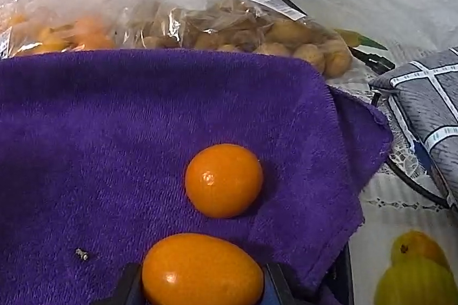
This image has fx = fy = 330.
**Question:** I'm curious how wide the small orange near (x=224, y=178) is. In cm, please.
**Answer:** 3.2

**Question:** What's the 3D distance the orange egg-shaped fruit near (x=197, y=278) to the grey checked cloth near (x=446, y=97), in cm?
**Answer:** 16.7

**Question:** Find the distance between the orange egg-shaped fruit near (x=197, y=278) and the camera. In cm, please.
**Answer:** 10.2

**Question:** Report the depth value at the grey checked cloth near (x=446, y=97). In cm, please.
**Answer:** 14.7

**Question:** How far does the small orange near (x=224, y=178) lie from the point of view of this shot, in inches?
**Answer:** 5.2

